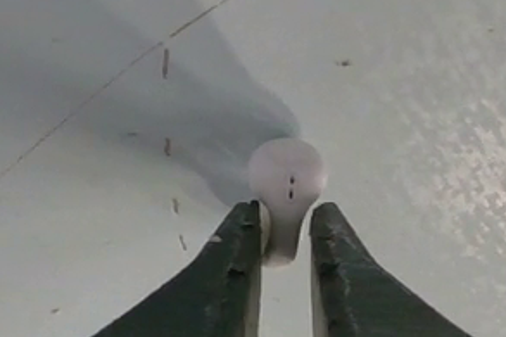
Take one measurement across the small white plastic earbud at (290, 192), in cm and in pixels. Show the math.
True size ~ 2.2 cm
Edges: (280, 138), (299, 237)
Size in the image = sqrt((299 - 280)**2 + (237 - 138)**2) = 101 px
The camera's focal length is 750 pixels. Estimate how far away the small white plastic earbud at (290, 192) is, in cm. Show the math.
Distance from the camera = focal length * true size / size in the image = 750 * 2.2 / 101 = 16.3 cm
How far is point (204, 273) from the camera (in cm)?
10.3
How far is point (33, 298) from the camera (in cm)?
16.6
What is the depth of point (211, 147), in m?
0.153
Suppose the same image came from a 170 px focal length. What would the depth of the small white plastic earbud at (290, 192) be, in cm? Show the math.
Distance from the camera = focal length * true size / size in the image = 170 * 2.2 / 101 = 3.7 cm
